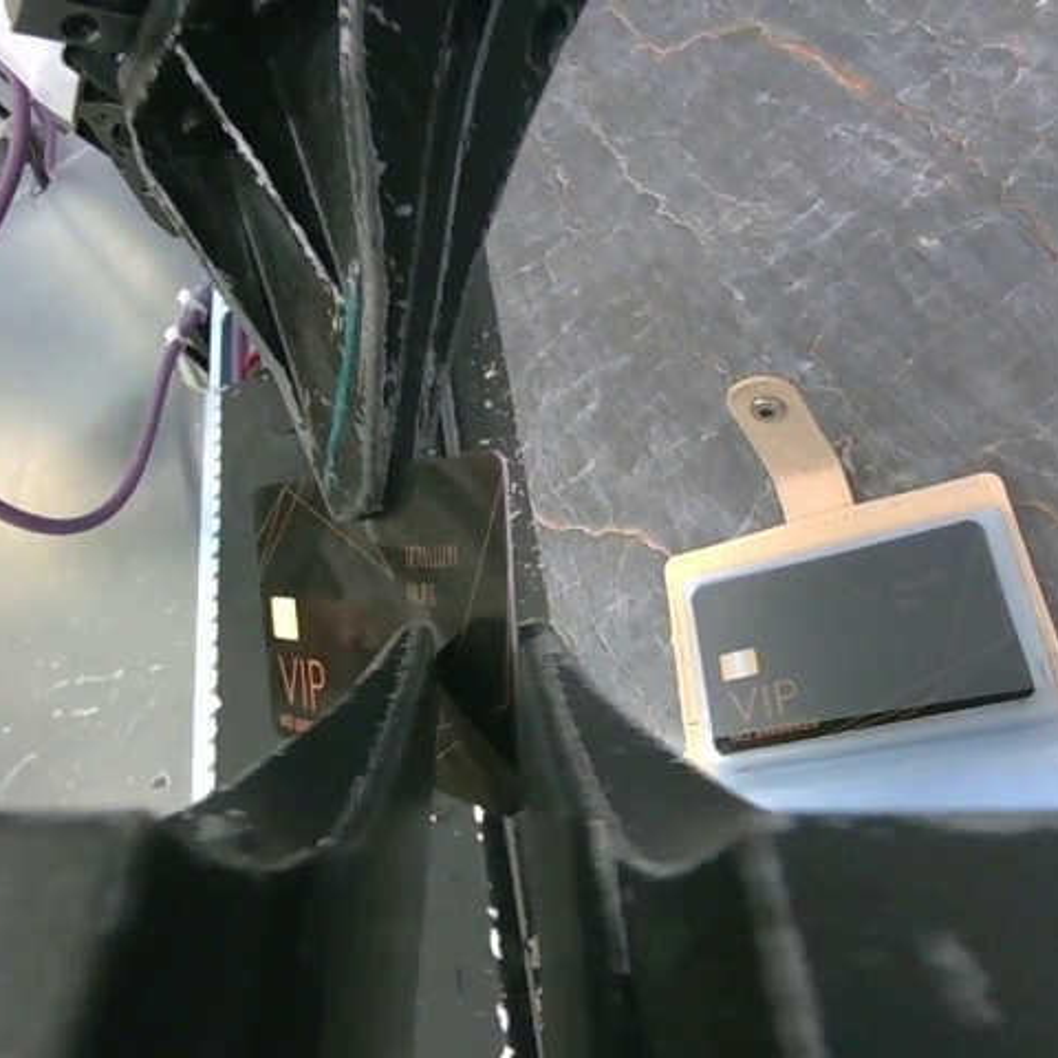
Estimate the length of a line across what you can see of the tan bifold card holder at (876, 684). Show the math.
Actual span ≈ 10.4 cm
Edge pixels: (669, 598), (1039, 591)
Apparent span = √((1039 − 669)² + (598 − 591)²) = 370 px
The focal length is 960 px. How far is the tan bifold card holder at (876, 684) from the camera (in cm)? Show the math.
Depth = focal length × actual span ÷ apparent span = 960 × 10.4 ÷ 370 = 27.0 cm
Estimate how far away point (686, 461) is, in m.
0.335
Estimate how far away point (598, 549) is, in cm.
33.7
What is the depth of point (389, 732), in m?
0.097
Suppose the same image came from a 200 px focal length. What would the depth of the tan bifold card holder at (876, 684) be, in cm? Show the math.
Depth = focal length × actual span ÷ apparent span = 200 × 10.4 ÷ 370 = 5.6 cm
